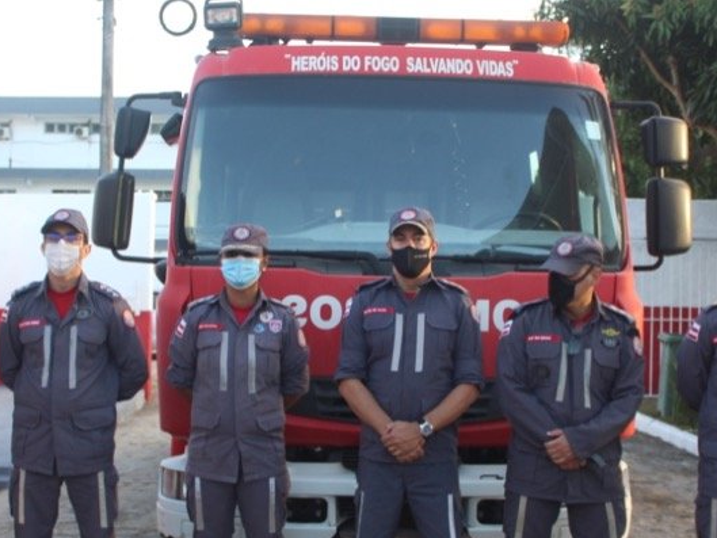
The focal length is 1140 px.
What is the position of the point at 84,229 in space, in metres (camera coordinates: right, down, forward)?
(-1.16, -0.17, 4.83)

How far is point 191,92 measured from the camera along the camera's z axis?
5.56 metres

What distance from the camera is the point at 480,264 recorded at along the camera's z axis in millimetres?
5149

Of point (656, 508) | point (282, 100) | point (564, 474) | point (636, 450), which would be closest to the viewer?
point (564, 474)

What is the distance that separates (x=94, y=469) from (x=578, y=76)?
299cm

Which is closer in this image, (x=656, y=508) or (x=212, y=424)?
(x=212, y=424)

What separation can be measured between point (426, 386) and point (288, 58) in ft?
6.08

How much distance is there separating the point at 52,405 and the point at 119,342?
0.39m

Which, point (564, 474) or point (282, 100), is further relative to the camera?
point (282, 100)

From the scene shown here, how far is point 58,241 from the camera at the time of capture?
476 cm

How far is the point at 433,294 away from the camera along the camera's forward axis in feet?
15.4

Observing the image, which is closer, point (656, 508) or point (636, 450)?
point (656, 508)

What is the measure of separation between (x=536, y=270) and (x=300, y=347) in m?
1.16

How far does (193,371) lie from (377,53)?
1.87 metres

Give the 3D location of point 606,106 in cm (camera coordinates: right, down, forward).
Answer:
(124, -81, 573)

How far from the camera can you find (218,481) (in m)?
4.60

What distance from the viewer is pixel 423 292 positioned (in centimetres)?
470

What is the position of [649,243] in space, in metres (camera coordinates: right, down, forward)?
(1.44, -0.13, 5.64)

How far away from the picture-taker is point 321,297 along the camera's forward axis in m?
5.03

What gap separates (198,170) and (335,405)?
1.32 m

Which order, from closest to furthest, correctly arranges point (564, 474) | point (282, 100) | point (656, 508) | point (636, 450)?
point (564, 474) → point (282, 100) → point (656, 508) → point (636, 450)

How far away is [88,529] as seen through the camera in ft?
15.5

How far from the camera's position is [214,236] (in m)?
5.26
